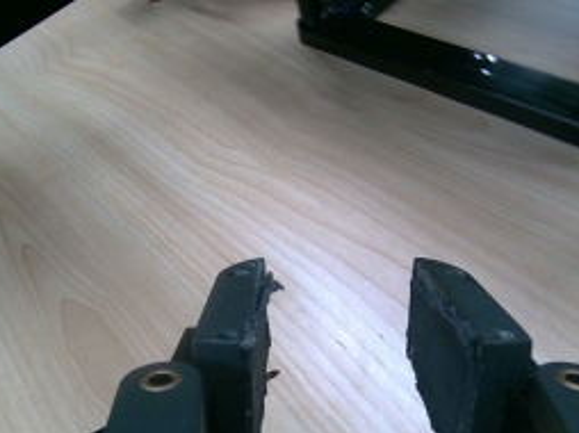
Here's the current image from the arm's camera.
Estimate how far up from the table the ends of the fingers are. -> 10 centimeters.
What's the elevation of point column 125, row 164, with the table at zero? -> 0 centimeters.
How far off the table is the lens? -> 19 centimeters.
